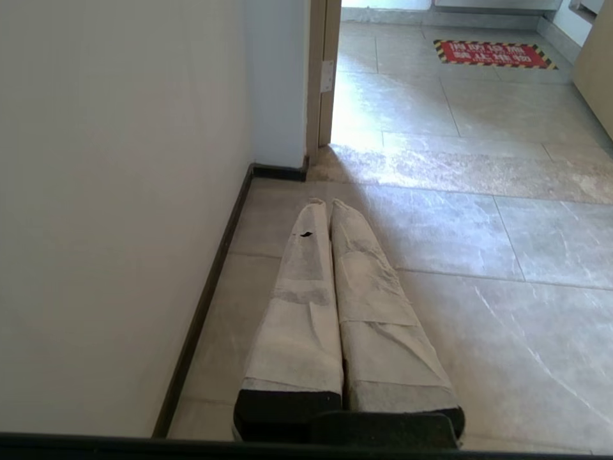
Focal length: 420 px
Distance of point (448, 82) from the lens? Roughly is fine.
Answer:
about 2.0 metres
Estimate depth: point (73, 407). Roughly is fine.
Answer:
about 0.5 metres
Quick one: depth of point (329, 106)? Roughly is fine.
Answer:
about 1.4 metres
